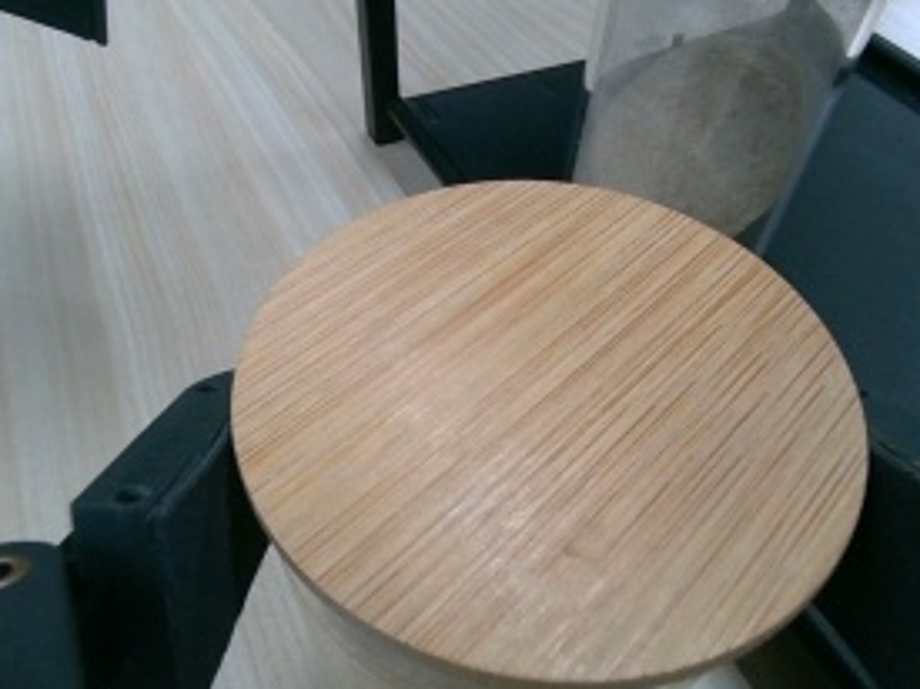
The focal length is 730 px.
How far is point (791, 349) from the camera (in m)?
0.08
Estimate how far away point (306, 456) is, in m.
0.07
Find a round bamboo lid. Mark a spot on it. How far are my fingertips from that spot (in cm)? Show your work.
Where the fingertips would meet: pixel (511, 404), depth ~ 11.2 cm
Round bamboo lid: pixel (550, 426), depth ~ 7.3 cm
Forward = object depth - fingertip depth = 7.3 - 11.2 = -3.9 cm
Right of the fingertips ~ 0.1 cm
Down from the fingertips ~ 0.0 cm
Distance = sqrt(forward**2 + right**2 + down**2) = sqrt((-3.9)**2 + 0.1**2 + 0.0**2) = 3.9 cm
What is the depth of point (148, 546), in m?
0.07
